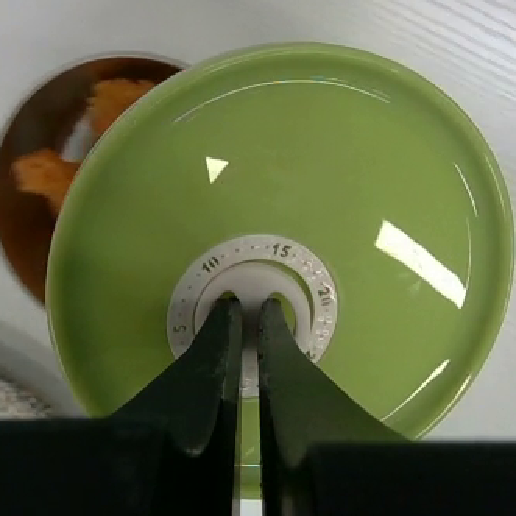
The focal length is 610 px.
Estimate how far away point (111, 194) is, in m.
0.139
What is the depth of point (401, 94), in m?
0.137
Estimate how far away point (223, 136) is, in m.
0.138
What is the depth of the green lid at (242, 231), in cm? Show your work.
Real size ~ 11.1 cm
Endpoints: (59, 218), (513, 251)
Size in the image = sqrt((513 - 59)**2 + (251 - 218)**2) = 455 px
Depth = focal length * real size / size in the image = 610 * 11.1 / 455 = 14.9 cm
